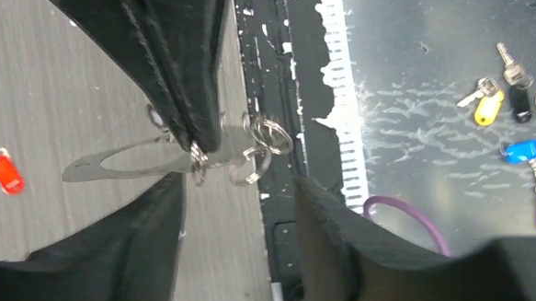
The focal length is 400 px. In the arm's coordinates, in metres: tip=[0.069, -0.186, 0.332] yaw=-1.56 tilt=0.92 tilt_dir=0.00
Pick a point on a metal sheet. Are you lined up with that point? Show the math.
Metal sheet: at (425, 1)
Going straight down, the gripper lands at: (238, 160)
Gap right in the picture ≈ 0.227 m
Gap up in the picture ≈ 0.193 m
Picture right, in the arm's axes = (cos(yaw), sin(yaw)) = (cos(-1.56), sin(-1.56)) = (0.011, -1.000)
Picture up, in the arm's axes = (-sin(yaw), cos(yaw)) = (1.000, 0.011)
Move = gap right × picture right + gap up × picture up = 0.227 × (0.011, -1.000) + 0.193 × (1.000, 0.011) = (0.195, -0.225) m
New position = tip + move = (0.069, -0.186) + (0.195, -0.225) = (0.264, -0.411) m
Distance to move = √(0.195² + (-0.225)²) = 0.298 m
Lined up (within 0.02 m)? 0.298 ≥ 0.02, so no
